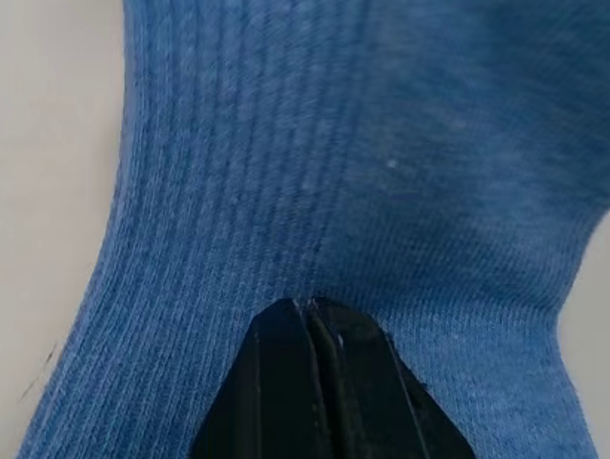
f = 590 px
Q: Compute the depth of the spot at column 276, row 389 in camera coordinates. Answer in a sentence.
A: That's 2.6 in.
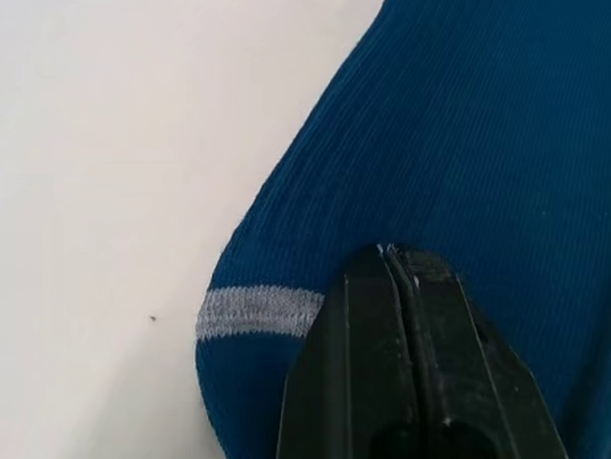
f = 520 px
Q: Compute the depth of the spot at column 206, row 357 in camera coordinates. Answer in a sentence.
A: That's 3.6 in.
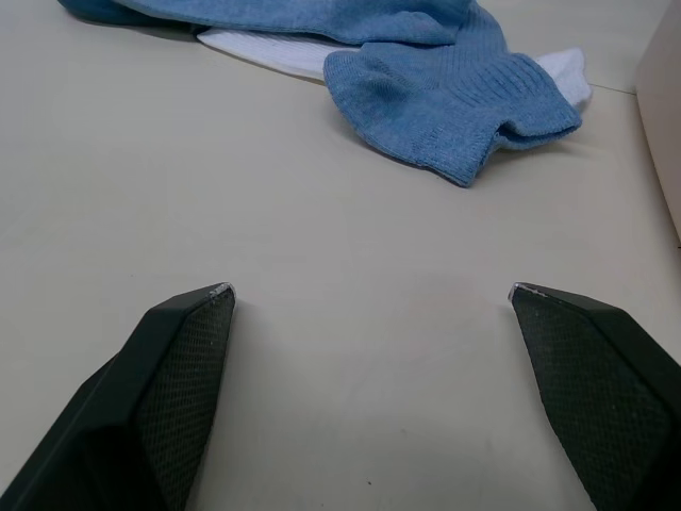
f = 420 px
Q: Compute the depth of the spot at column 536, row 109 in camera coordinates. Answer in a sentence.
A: That's 6.5 in.
